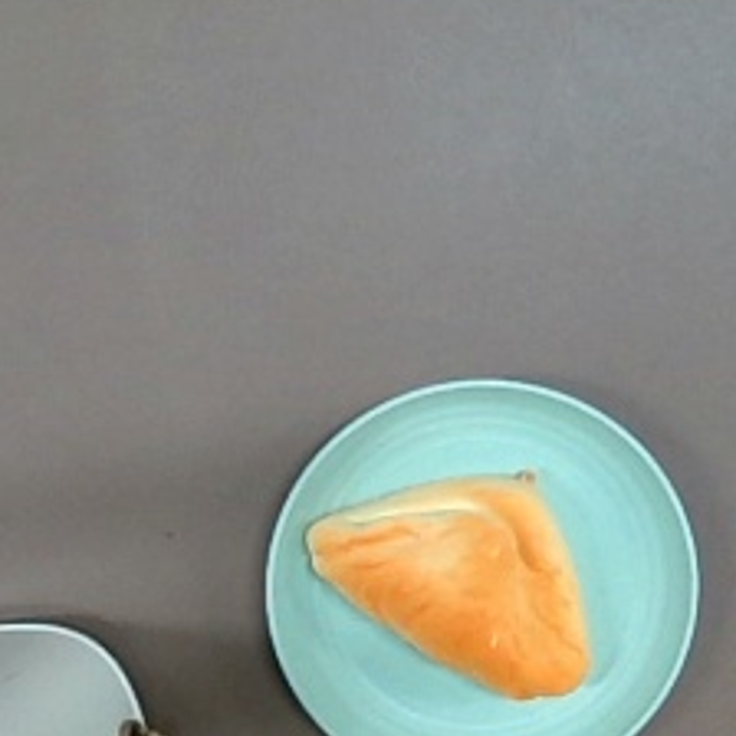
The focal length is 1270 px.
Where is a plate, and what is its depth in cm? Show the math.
Position in the image: (402, 711)
Opposite edges: (267, 589), (698, 589)
Span in pixels = 698 - 267 = 431 px
Real span ≈ 20.2 cm
Distance from the camera = focal length · real span / span in pixels = 1270 · 20.2 / 431 = 59.5 cm
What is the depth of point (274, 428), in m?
0.596
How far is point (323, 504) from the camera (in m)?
0.592
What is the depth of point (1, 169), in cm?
57.2
